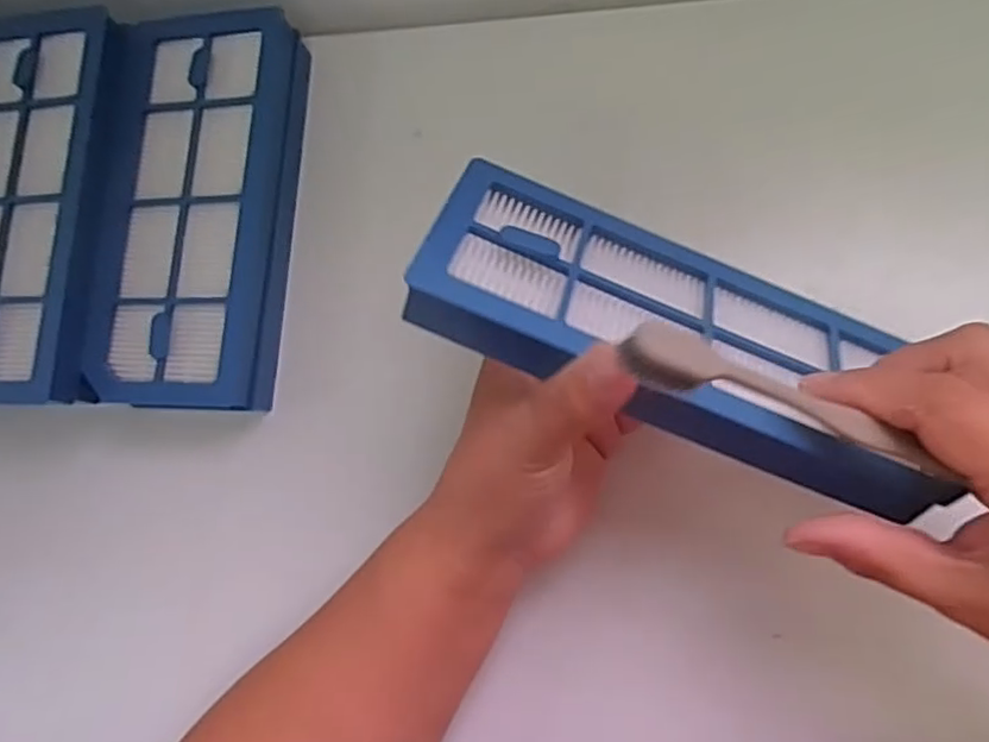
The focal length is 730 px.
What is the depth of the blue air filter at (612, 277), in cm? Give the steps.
Edge pixels: (413, 255), (965, 493)
Actual size ≈ 21.4 cm
Size in the image = √((965 − 413)² + (493 − 255)²) = 601 px
Depth = focal length × actual size / size in the image = 730 × 21.4 / 601 = 26.0 cm
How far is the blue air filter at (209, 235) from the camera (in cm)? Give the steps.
Edge pixels: (221, 12), (173, 408)
Actual size ≈ 20.4 cm
Size in the image = √((221 − 173)² + (408 − 12)²) = 399 px
Depth = focal length × actual size / size in the image = 730 × 20.4 / 399 = 37.3 cm
